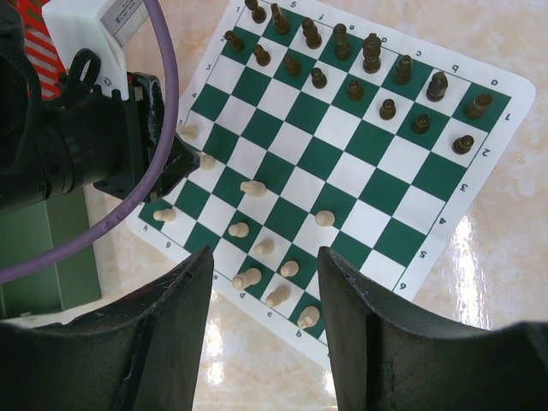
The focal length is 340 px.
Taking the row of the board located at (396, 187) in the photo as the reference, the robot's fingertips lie below it.
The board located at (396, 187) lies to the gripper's right.
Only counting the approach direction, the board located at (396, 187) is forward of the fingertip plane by 14.8 cm.
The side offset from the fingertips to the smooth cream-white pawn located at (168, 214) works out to 12.0 cm left.
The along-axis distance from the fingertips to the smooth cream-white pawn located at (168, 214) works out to 16.7 cm.
